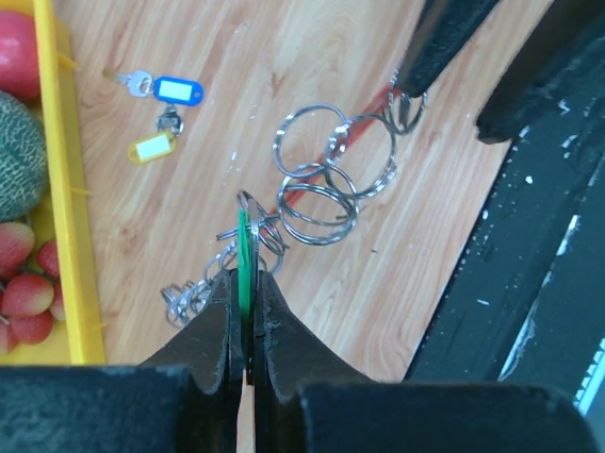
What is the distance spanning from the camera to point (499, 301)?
1.276 ft

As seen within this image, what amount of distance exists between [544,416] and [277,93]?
405 mm

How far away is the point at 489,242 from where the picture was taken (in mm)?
393

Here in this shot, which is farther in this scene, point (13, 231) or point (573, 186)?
point (573, 186)

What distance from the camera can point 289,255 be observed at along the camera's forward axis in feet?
1.33

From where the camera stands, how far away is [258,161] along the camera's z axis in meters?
0.41

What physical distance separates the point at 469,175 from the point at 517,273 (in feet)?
0.29

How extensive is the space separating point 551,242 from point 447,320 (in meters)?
0.10

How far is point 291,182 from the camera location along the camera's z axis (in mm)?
408

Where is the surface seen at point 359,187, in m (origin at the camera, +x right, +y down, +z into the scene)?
(0.048, -0.034, 0.405)

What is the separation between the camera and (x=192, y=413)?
0.124 feet

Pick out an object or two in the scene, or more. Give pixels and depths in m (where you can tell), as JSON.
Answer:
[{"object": "green tag", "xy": [242, 246]}, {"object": "table", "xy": [272, 31], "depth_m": 0.417}, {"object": "red keyring", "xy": [373, 106]}, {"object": "tray", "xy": [64, 180], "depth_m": 0.364}]

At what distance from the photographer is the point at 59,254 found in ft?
1.17

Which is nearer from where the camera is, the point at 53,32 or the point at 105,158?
the point at 53,32

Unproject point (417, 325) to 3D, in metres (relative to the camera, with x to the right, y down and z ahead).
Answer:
(0.094, 0.083, 0.396)

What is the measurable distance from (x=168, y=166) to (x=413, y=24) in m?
0.25

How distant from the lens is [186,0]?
42.4 centimetres

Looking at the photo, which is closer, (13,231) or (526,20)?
(13,231)
